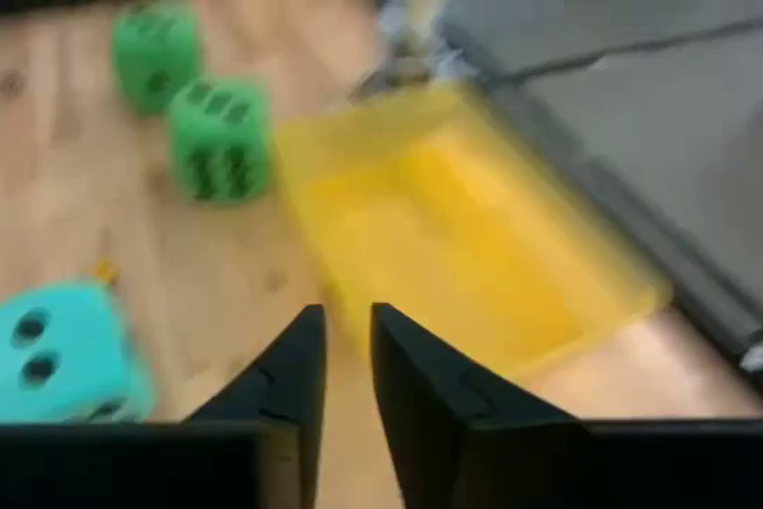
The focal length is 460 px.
Operator: In the gripper's frame of reference, is the green die at (219, 127) up or down from the jaws' axis, and how much?
Robot: Up: 22 millimeters.
Operator: After going 600 millimeters forward, am I still short of the green die at (219, 127)?
Robot: No.
Operator: Across and up/down, how far is the teal die at (52, 368) from where the TCP is pointing?
Robot: Left: 150 millimeters, down: 88 millimeters.
Operator: Need depth of the teal die at (52, 368) from the camera.
Robot: 245 millimeters.
Operator: For alignment with the green die at (219, 127), what lateral step should the arm take?
Robot: Left: 84 millimeters.
